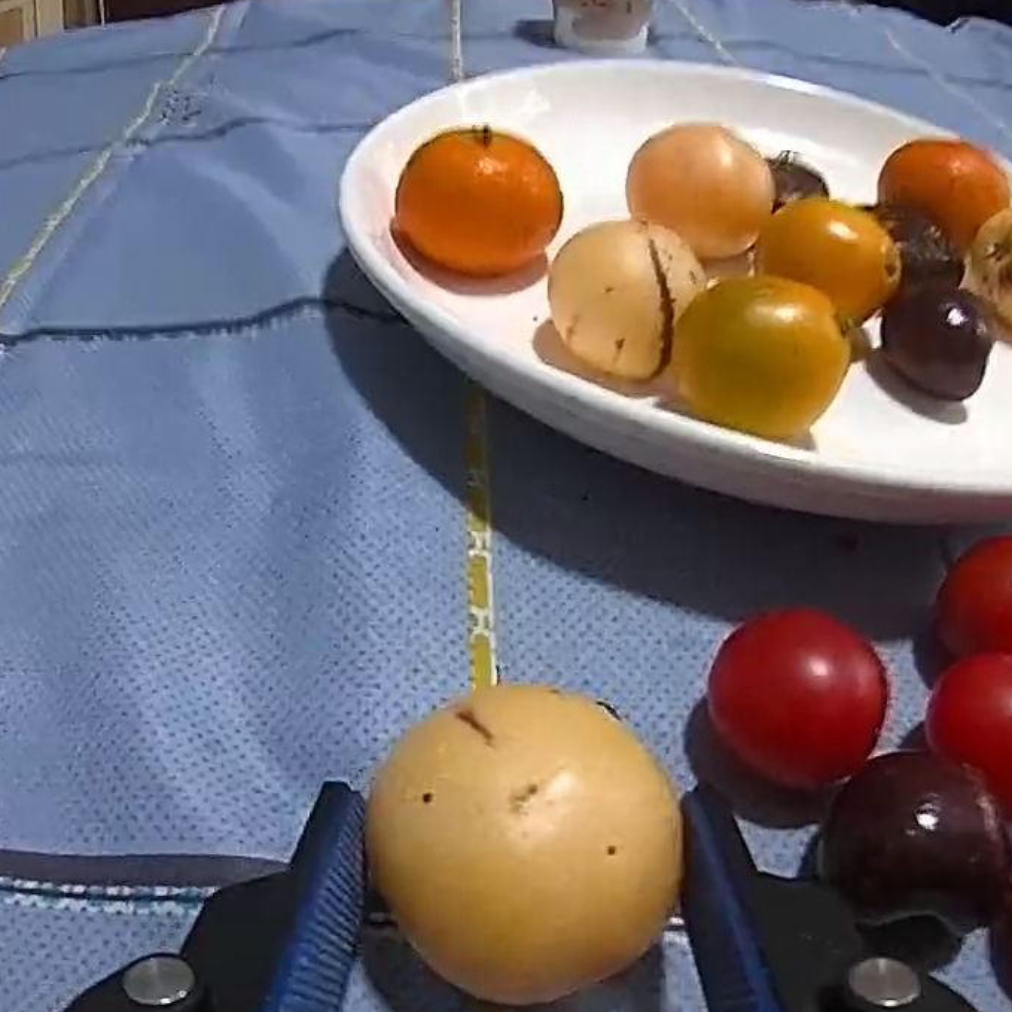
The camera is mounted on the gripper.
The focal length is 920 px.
- Would the pale yellow fruit at (625, 277) take up more of the picture if it were relocated to the large pale round fruit at (518, 814)'s position?
- yes
- Compared with the large pale round fruit at (518, 814), does the pale yellow fruit at (625, 277) have more room between it and the photo's top edge?
- no
